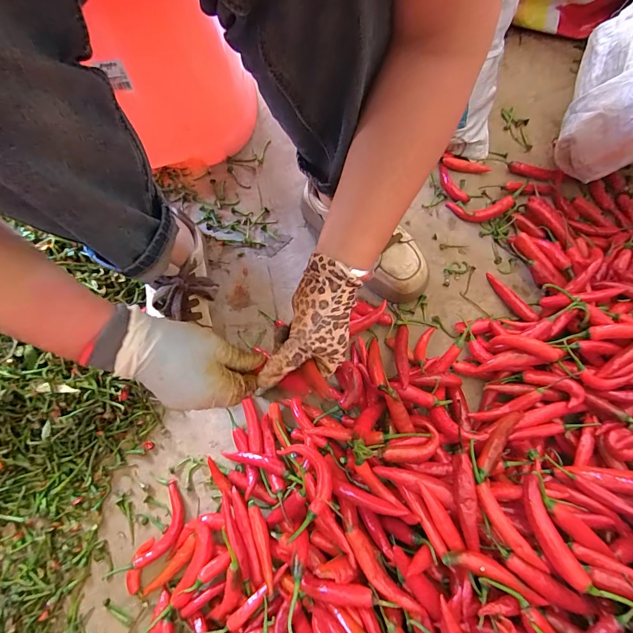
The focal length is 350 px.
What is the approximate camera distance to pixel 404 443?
0.416 meters

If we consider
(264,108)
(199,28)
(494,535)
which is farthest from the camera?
(264,108)

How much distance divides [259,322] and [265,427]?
160mm

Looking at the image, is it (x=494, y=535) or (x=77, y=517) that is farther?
(x=77, y=517)

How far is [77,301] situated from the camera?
290 millimetres

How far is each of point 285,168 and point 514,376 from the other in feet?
1.670

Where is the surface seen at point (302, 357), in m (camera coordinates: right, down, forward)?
(-0.012, 0.038, 0.329)

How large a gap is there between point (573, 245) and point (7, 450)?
2.787 feet

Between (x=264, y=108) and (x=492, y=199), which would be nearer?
(x=492, y=199)

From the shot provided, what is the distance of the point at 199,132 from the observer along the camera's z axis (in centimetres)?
60.3

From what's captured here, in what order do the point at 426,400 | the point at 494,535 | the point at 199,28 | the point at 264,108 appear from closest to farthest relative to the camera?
the point at 494,535 → the point at 426,400 → the point at 199,28 → the point at 264,108

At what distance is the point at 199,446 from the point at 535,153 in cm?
74.4

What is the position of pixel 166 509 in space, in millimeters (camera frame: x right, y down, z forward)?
(-197, 255, 467)

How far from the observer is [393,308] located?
0.547m

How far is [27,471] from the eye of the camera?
1.564 ft

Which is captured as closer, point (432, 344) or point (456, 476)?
point (456, 476)

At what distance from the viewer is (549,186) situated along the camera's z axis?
581 mm

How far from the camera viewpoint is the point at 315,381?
1.054 ft

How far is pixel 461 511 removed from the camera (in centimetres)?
34.8

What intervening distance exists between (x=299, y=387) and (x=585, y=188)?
615mm

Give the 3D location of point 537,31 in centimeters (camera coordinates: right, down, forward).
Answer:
(44.6, -57.4, 70.4)

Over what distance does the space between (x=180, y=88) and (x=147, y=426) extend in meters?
0.515

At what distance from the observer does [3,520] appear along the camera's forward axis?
1.519 feet
